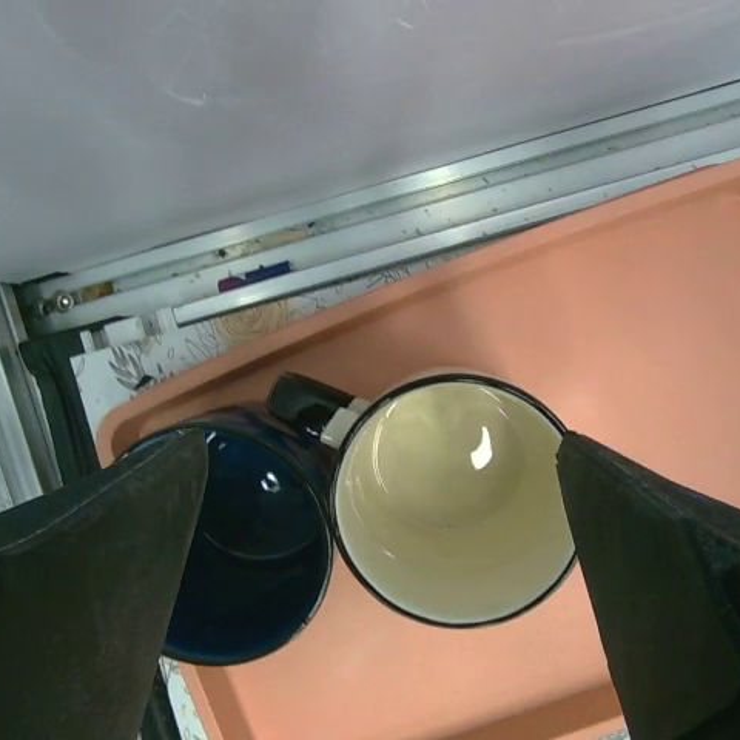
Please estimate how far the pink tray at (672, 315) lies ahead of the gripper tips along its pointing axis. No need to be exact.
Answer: approx. 12 cm
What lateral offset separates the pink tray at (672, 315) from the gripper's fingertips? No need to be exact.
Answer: right by 13 cm
